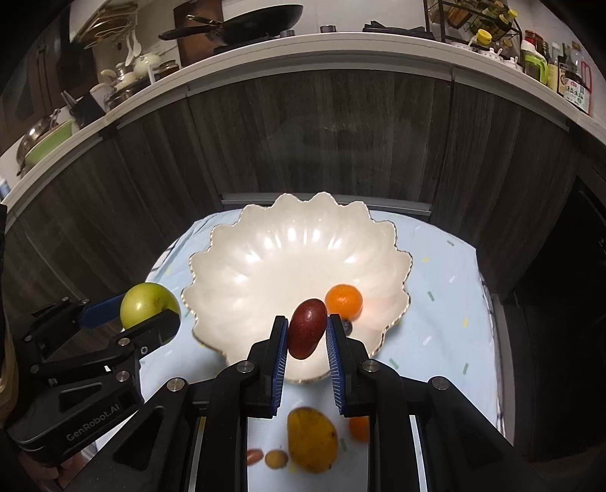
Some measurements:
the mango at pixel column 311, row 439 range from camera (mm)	171
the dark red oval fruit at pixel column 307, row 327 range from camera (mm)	113
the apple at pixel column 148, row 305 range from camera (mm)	127
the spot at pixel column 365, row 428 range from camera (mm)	171
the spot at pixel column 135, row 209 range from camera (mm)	695
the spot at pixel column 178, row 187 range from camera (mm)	648
